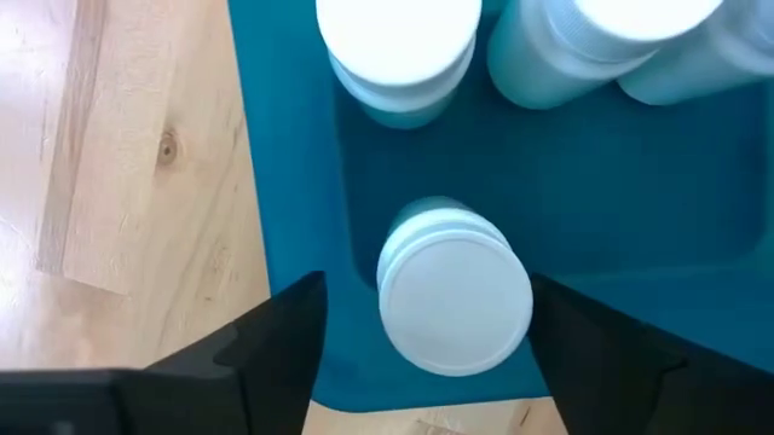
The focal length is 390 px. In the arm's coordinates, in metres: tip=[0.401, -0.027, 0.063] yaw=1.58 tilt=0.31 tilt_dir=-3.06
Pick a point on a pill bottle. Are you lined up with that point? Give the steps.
Pill bottle: at (454, 300)
Where the gripper would land: (426, 289)
Offset right in the image ≈ 0.005 m
Offset up in the image ≈ 0.002 m
Image right, in the arm's axes = (cos(yaw), sin(yaw)) = (cos(1.58), sin(1.58)) = (-0.009, 1.000)
Image up, in the arm's axes = (-sin(yaw), cos(yaw)) = (-1.000, -0.009)
Move = offset right × image right + offset up × image up = 0.005 × (-0.009, 1.000) + 0.002 × (-1.000, -0.009) = (-0.002, 0.005) m
New position = tip + move = (0.401, -0.027) + (-0.002, 0.005) = (0.399, -0.022) m
Length of the move = √((-0.002)² + 0.005²) = 0.005 m
Lined up (within 0.02 m)? 0.005 < 0.02, so yes
